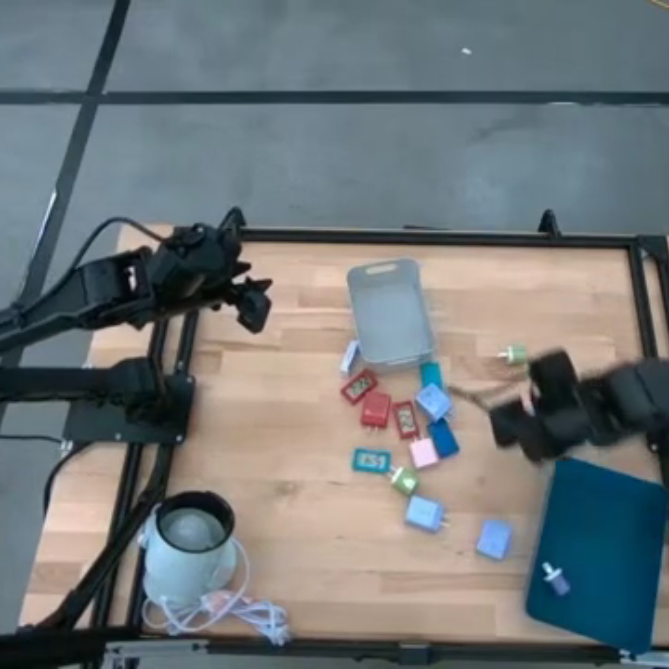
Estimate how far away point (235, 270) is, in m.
0.895
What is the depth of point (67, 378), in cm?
84.3
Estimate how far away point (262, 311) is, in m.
0.798
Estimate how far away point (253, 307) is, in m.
0.798
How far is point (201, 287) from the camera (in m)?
0.775
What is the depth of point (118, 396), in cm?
89.6
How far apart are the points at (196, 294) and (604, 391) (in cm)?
52.4
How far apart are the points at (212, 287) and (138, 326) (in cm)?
10.6
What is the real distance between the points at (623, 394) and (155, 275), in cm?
56.0
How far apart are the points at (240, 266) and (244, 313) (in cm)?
12.0
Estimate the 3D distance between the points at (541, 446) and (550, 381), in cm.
12.0
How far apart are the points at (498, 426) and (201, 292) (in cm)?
43.1
